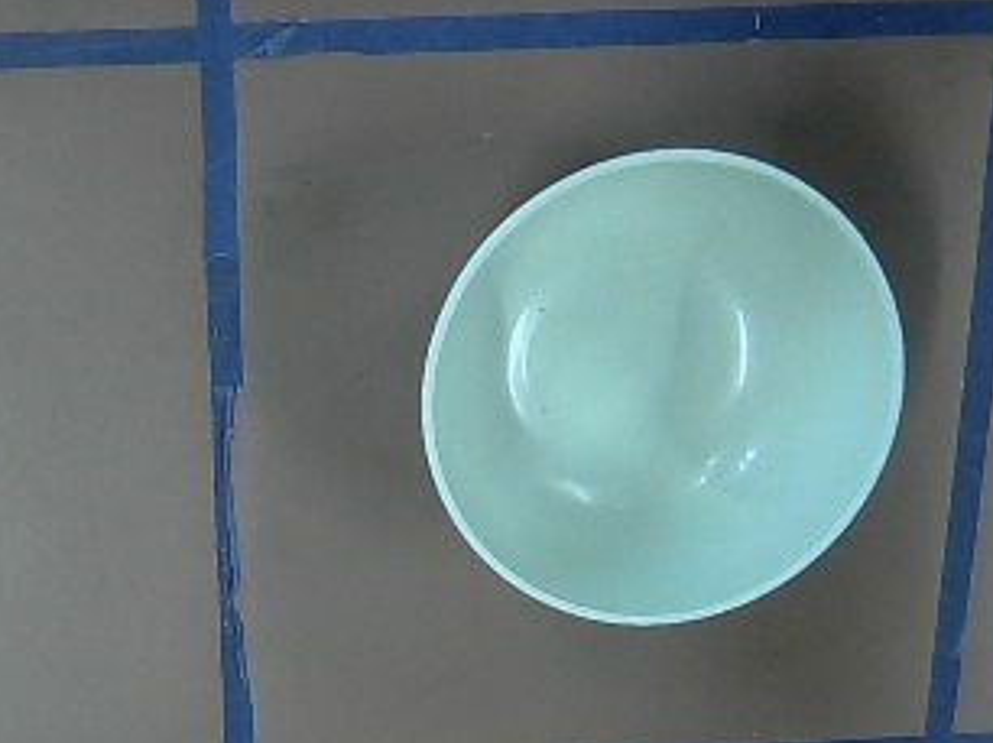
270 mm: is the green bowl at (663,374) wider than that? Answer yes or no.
No.

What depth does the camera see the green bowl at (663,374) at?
Roughly 46.9 cm.

